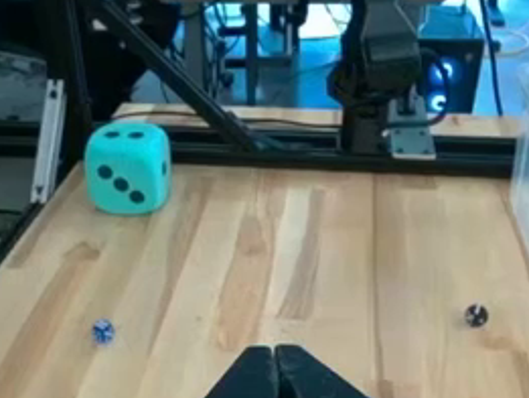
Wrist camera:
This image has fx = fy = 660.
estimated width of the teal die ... 90 millimeters
